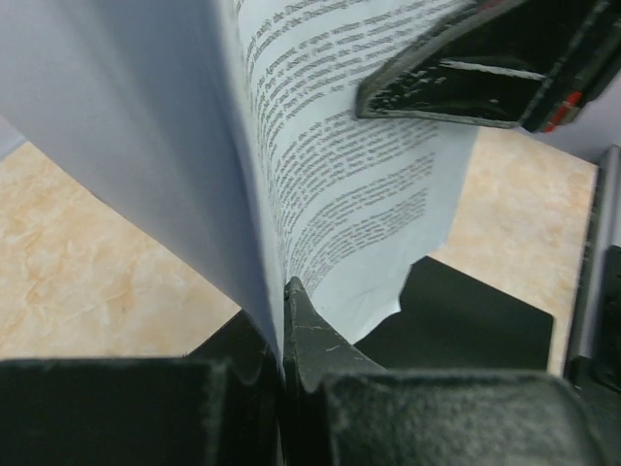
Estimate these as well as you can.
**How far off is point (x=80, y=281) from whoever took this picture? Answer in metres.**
I'd estimate 0.437 m.

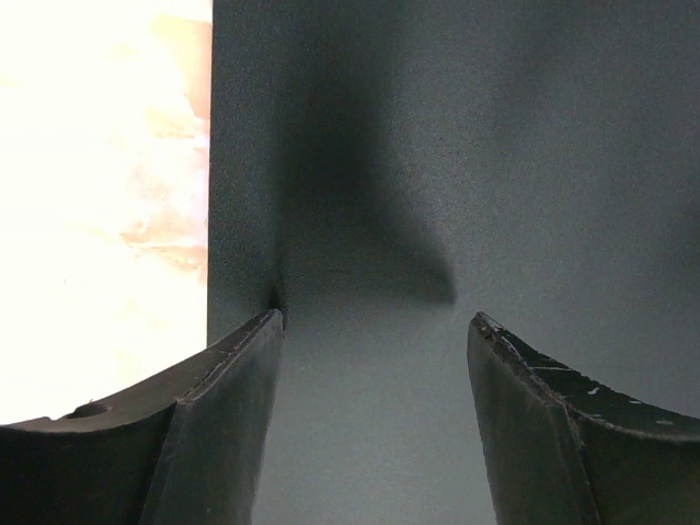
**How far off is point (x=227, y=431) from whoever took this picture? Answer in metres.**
I'd estimate 0.098 m.

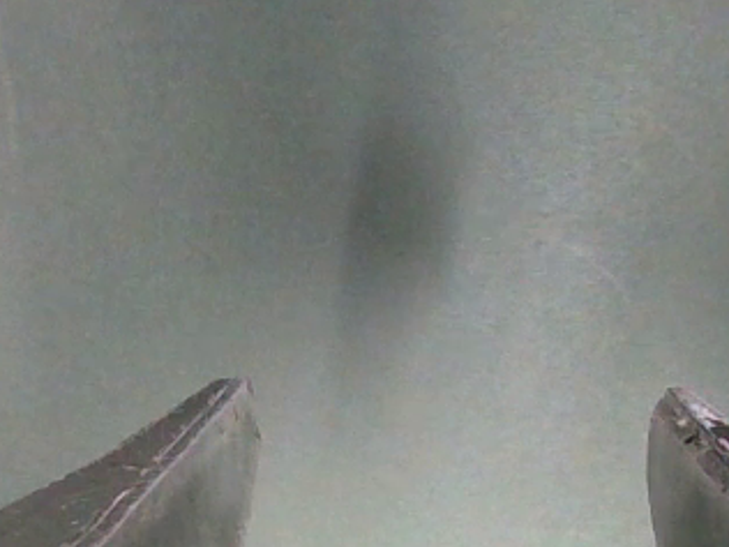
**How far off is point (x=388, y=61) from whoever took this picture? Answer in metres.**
I'd estimate 0.188 m.

